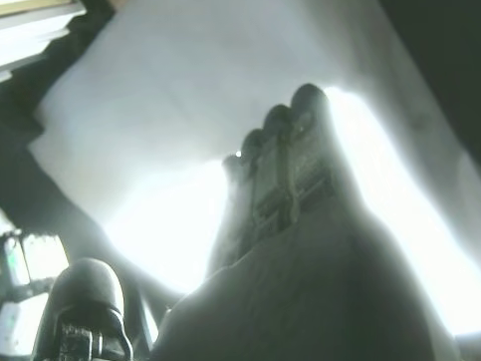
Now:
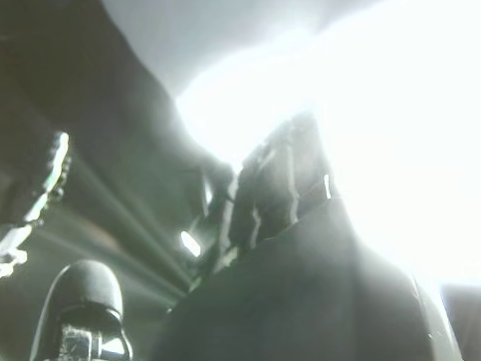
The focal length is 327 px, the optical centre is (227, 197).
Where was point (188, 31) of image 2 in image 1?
[116, 175]
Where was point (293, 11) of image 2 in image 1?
[191, 155]
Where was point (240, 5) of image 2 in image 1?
[153, 154]
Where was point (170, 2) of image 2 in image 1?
[99, 156]
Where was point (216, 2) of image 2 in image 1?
[135, 154]
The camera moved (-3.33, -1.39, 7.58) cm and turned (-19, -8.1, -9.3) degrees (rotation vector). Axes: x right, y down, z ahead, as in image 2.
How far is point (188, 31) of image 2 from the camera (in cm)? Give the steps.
In image 1: (116, 175)
Lens distortion: small
Without the rotation = (116, 175) rotated by (19, 8.1, 9.3) degrees = (173, 47)
Parallax in y = 47 - 31 = 16 px
Pixels from centre = 47 - 197 = -150 px
Depth = (focal length * move down - pixels from centre * move ahead) / parallax = (327 * (-1.39) - (-150) * 7.58) / 16 = (-454.53 - (-1137)) / 16 = 682.47 / 16 = 42.7 cm
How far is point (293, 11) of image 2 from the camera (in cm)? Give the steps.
In image 1: (191, 155)
Lens distortion: small
Without the rotation = (191, 155) rotated by (19, 8.1, 9.3) degrees = (254, 34)
Parallax in x = 254 - 293 = -39 px
Pixels from centre = 254 - 227 = 27 px
Depth = (focal length * move right - pixels from centre * move ahead) / parallax = (327 * (-3.33) - 27 * 7.58) / (-39) = (-1088.91 - 204.66) / (-39) = -1293.57 / (-39) = 33.2 cm
